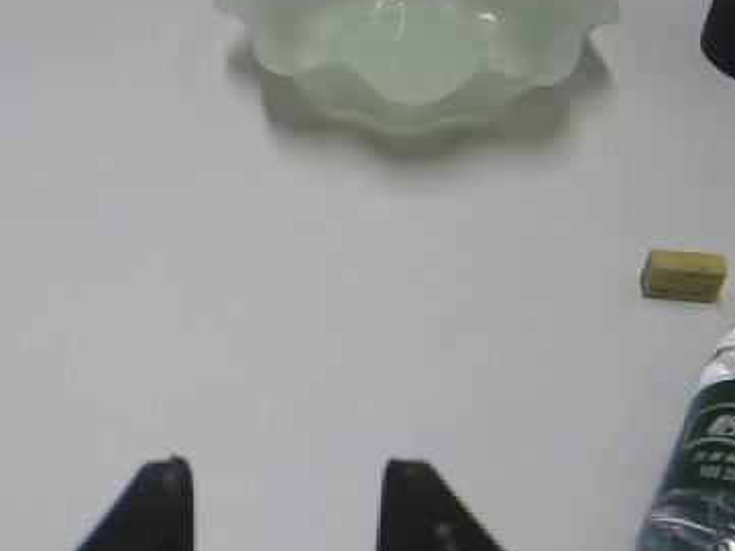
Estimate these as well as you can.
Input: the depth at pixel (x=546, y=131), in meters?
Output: 0.558 meters
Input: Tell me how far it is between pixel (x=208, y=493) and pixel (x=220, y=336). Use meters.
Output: 0.080 meters
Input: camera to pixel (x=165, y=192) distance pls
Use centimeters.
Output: 51.2 centimeters
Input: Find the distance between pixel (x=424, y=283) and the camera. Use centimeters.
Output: 47.8 centimeters
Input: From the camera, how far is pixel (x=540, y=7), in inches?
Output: 23.4 inches
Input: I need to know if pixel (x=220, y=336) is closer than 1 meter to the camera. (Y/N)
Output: Y
